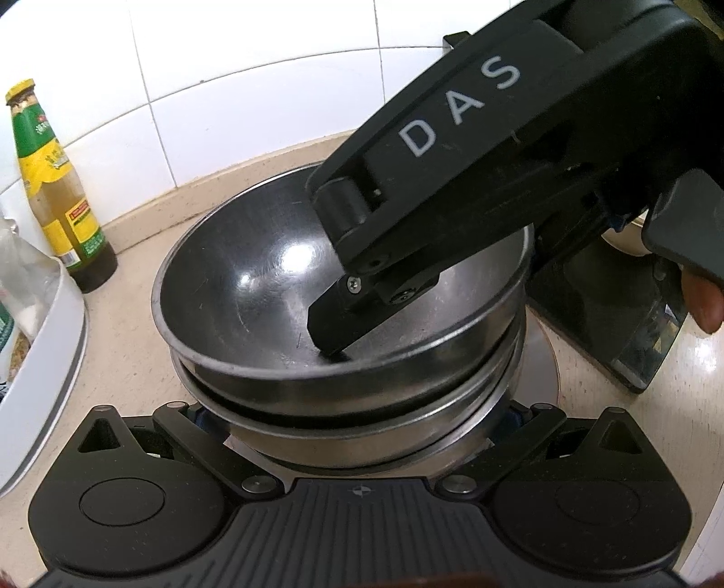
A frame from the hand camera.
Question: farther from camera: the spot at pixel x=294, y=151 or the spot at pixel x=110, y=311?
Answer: the spot at pixel x=294, y=151

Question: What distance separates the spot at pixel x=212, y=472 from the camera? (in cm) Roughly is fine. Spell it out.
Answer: six centimetres

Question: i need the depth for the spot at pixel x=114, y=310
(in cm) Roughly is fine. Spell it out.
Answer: twenty-nine centimetres

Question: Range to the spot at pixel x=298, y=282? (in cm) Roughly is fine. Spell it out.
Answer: sixteen centimetres

